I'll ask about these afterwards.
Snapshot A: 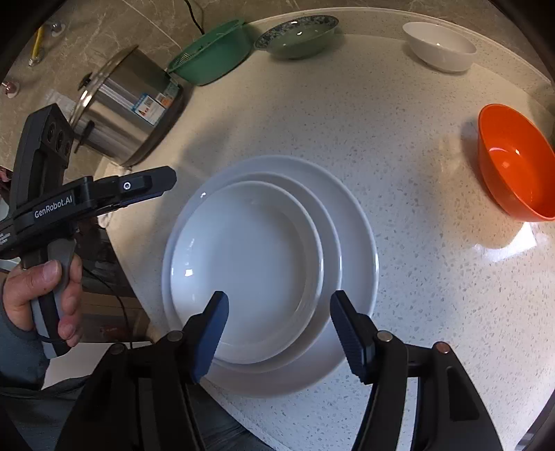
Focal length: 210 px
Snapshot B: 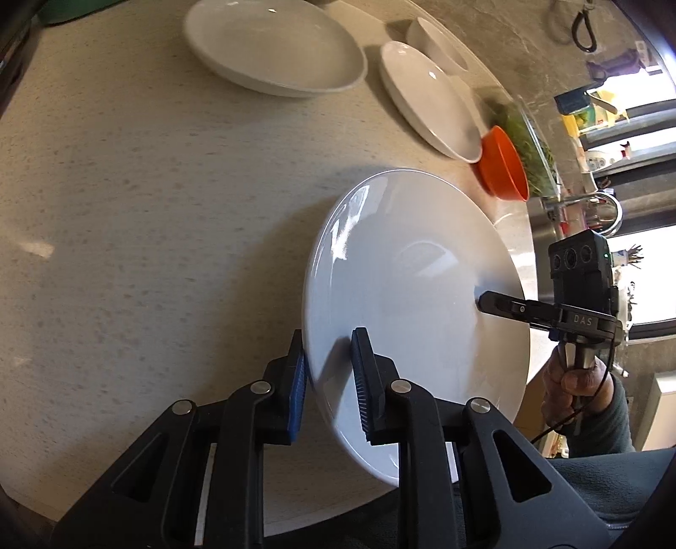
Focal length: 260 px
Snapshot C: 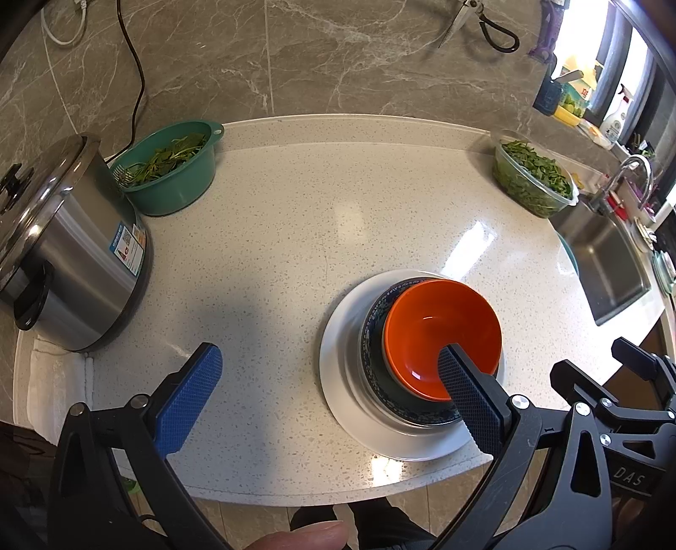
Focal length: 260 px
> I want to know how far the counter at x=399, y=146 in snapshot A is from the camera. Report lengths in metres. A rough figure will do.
0.16 metres
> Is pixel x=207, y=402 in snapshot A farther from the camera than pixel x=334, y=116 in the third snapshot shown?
No
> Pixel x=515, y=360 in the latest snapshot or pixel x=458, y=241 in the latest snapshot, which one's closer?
Pixel x=515, y=360 in the latest snapshot
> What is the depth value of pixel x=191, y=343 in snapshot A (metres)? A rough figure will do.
0.07 metres
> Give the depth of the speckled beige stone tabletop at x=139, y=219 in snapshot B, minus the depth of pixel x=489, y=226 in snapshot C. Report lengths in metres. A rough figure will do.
-0.23 metres
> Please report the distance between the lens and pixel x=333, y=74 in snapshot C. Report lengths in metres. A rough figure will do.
0.34 metres
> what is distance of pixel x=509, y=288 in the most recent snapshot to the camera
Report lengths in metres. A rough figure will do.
0.28 metres
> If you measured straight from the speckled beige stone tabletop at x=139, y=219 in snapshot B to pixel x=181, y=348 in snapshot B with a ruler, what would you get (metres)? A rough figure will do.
0.07 metres
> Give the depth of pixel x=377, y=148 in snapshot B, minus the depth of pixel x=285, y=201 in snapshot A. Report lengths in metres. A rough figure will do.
0.04 metres
